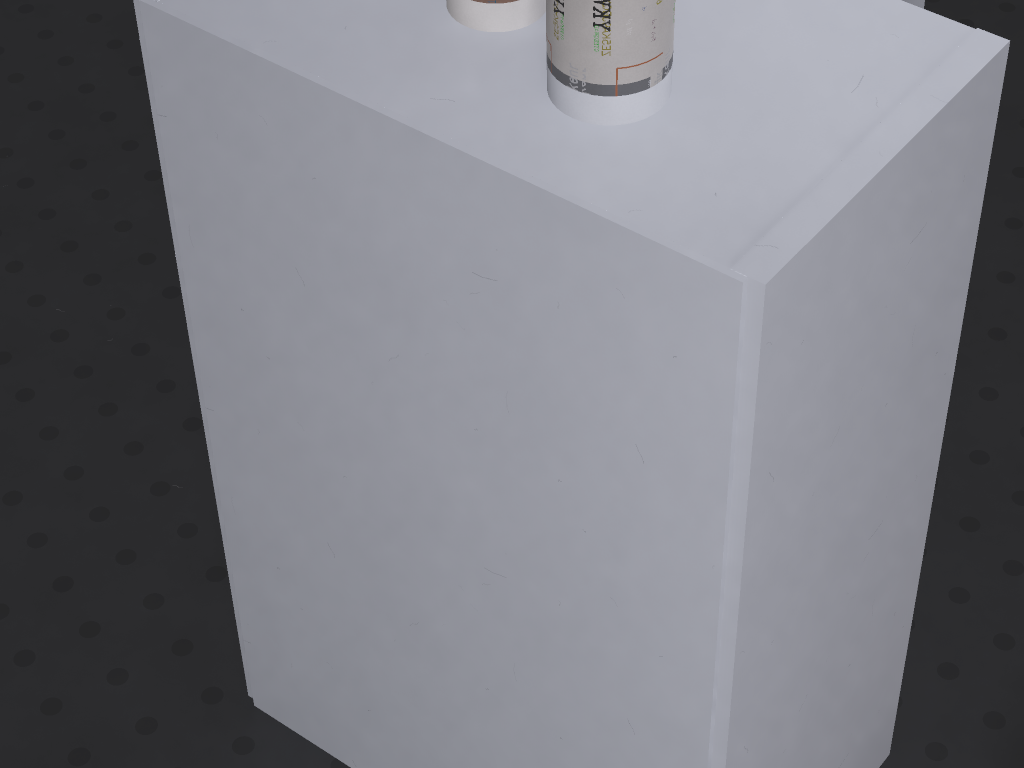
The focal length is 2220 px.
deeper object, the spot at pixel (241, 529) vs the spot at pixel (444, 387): the spot at pixel (241, 529)
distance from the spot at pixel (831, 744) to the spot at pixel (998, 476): 1.1 ft
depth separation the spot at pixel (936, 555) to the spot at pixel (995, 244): 0.7 ft
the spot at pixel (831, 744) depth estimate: 3.9 ft
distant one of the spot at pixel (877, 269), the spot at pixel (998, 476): the spot at pixel (998, 476)
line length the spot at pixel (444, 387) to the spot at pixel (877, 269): 0.7 ft
